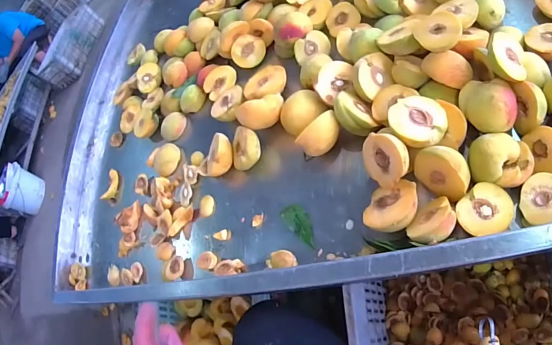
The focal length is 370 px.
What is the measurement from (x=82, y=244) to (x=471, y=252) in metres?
0.830

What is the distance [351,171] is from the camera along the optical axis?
0.486 metres

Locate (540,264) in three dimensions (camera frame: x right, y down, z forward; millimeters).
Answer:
(462, 164, 523)

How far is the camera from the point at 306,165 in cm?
53.6

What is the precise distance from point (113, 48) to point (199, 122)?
24.34 inches

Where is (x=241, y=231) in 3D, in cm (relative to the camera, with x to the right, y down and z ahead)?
(-5.3, 8.6, 55.0)

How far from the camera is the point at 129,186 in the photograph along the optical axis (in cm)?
76.6

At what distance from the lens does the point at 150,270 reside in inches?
24.97

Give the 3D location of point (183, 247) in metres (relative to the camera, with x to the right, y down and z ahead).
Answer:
(-0.159, 0.119, 0.603)

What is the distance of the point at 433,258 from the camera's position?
33.9cm

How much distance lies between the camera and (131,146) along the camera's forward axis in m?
0.804

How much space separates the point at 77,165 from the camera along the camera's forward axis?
89.2 centimetres

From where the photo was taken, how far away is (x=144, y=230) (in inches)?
27.08

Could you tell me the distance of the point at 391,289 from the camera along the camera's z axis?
2.213ft
